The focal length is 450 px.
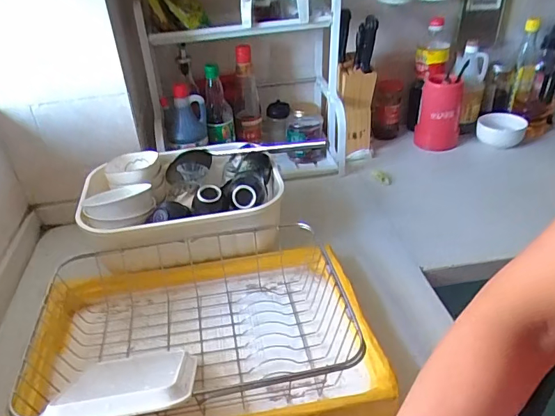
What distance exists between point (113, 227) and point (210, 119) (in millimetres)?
420

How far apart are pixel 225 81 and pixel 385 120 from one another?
414 mm

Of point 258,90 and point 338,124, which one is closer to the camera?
point 338,124

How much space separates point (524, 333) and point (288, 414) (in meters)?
0.278

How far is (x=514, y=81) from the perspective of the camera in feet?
3.926

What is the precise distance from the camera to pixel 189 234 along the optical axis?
2.245 ft

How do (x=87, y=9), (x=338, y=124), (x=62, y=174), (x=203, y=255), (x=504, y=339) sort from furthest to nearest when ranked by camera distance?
1. (x=338, y=124)
2. (x=62, y=174)
3. (x=87, y=9)
4. (x=203, y=255)
5. (x=504, y=339)

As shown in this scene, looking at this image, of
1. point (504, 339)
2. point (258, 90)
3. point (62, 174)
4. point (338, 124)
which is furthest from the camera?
point (258, 90)

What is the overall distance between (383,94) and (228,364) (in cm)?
82.0

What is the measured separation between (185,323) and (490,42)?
3.471 ft

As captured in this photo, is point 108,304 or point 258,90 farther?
point 258,90

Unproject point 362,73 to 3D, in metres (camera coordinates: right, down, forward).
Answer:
(0.188, -0.299, 1.030)

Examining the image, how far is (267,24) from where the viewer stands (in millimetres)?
957

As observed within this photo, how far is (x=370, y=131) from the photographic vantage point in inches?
44.58

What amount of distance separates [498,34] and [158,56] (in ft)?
2.818

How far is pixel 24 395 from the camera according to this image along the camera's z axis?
1.553 feet

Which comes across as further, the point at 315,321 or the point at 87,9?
the point at 87,9

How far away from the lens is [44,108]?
82.5 cm

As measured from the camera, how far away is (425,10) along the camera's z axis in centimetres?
106.9

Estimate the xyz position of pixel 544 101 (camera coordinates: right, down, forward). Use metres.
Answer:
(0.645, -0.256, 1.137)

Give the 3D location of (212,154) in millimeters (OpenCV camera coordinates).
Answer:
(-123, -101, 859)

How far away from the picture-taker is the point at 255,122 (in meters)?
1.113

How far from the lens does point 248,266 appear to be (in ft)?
2.407
